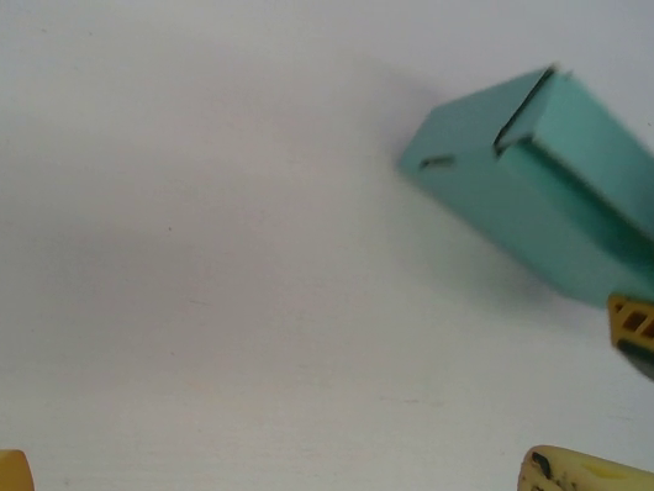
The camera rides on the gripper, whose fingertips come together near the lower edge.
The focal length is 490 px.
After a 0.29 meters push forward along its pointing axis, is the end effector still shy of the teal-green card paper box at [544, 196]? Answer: No.
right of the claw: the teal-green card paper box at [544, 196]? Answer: Yes.
